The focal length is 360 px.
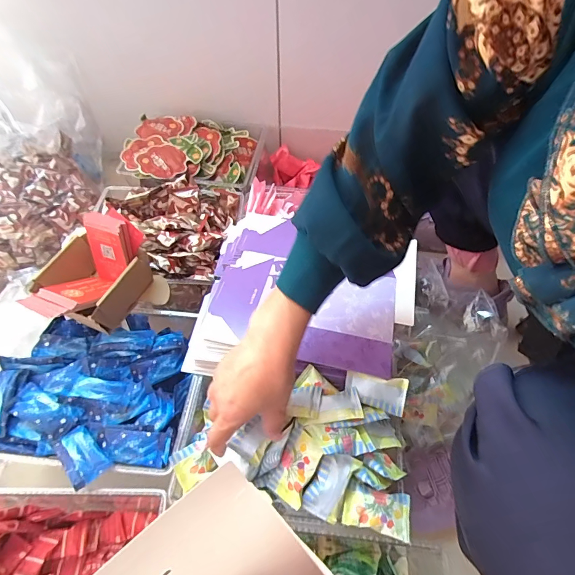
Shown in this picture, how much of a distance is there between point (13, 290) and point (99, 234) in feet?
0.765

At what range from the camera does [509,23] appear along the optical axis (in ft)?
0.601

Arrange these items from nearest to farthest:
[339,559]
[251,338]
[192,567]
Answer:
[192,567], [251,338], [339,559]

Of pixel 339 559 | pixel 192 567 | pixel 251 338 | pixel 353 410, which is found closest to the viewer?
pixel 192 567

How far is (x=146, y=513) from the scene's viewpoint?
456 mm

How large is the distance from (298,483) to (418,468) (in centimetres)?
19.7

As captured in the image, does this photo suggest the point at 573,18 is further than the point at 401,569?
No

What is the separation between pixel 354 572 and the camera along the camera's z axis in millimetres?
410

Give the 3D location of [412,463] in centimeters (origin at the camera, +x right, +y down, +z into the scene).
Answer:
(17.0, 23.8, 48.1)

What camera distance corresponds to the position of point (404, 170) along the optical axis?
0.280 metres

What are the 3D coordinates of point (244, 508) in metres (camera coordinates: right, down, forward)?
(-0.027, 0.142, 0.234)

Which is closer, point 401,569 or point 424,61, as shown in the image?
point 424,61

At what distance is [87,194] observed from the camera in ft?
2.354

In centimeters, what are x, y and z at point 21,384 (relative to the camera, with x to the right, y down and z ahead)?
(-31.9, 11.6, 44.3)

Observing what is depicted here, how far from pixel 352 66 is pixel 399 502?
0.822 metres

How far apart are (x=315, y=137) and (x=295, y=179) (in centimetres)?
14.7

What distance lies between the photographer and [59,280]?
1.642 ft

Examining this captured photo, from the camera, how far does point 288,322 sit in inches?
12.35

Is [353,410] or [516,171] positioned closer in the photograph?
[516,171]

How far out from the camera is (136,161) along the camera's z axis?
2.203 feet

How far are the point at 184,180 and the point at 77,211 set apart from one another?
0.248 meters

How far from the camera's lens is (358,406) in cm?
39.3

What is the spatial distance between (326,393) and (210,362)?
0.144 metres
